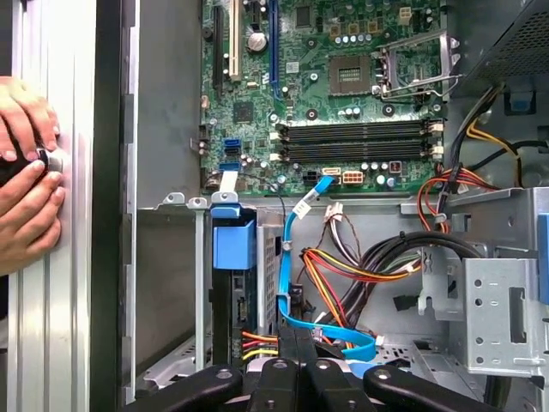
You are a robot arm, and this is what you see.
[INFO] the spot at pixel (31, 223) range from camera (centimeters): 39
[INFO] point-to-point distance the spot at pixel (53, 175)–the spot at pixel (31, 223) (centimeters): 6
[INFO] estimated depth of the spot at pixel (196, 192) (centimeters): 36
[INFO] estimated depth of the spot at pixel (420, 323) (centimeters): 34
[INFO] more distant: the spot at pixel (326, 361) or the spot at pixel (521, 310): spot at pixel (521, 310)
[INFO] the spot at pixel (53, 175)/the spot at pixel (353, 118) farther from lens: spot at pixel (53, 175)
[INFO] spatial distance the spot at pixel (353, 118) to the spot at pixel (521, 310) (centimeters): 22
